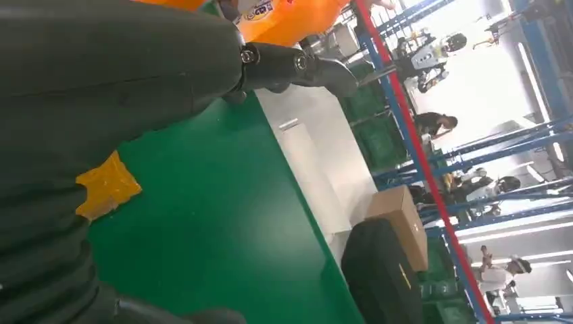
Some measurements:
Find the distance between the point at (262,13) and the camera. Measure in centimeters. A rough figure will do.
37 cm
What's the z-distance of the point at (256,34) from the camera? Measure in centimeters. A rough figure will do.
37 cm
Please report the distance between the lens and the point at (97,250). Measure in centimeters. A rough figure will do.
27 cm
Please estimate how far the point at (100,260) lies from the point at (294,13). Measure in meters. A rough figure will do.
0.35 m
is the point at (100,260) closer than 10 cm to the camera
no
